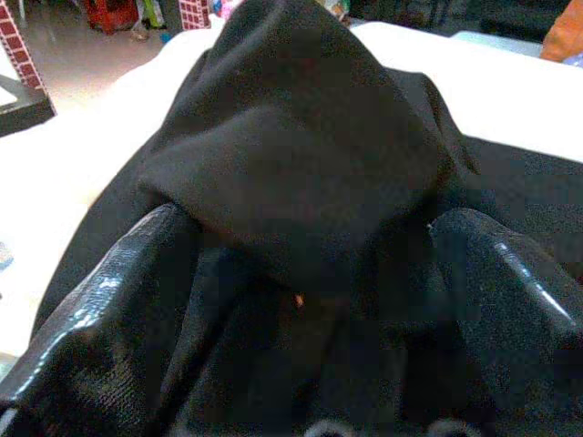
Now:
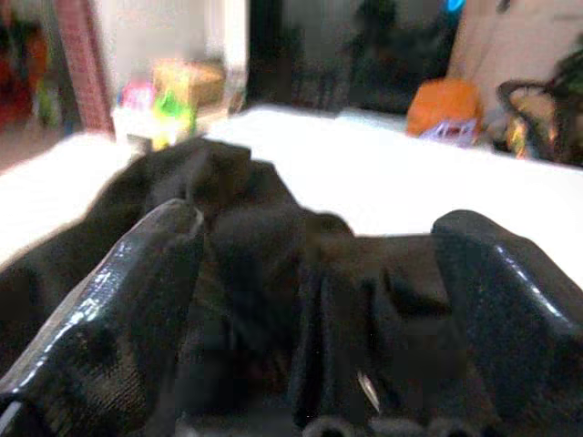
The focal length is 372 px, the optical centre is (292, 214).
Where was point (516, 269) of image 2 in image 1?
on the gripper
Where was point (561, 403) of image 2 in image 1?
on the gripper
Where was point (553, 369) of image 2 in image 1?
on the gripper
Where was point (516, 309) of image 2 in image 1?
on the gripper
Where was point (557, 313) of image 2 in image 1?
on the gripper
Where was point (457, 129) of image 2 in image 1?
out of view
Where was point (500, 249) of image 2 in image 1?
on the gripper
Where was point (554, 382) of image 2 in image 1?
on the gripper
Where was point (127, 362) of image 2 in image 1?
on the gripper
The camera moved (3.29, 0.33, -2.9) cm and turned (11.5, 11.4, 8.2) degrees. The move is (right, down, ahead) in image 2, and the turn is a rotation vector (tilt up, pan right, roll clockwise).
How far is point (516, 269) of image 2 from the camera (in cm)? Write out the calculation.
In image 1: it moves with the camera, so can't triangulate
Estimated depth ≈ 6.9 cm
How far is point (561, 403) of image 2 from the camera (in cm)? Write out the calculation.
In image 1: it moves with the camera, so can't triangulate
Estimated depth ≈ 6.1 cm
